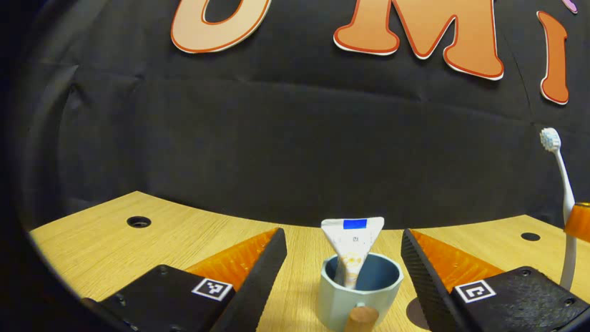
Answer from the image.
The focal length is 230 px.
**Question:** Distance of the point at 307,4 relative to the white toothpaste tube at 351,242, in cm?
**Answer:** Estimated: 46.4 cm.

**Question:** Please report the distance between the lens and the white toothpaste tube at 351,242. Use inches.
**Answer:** Close to 6.7 in.

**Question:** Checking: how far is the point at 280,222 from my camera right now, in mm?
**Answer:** Looks like 509 mm.

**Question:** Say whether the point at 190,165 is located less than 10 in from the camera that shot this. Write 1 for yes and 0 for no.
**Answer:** 0

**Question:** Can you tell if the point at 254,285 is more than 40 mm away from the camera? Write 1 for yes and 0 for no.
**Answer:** 1

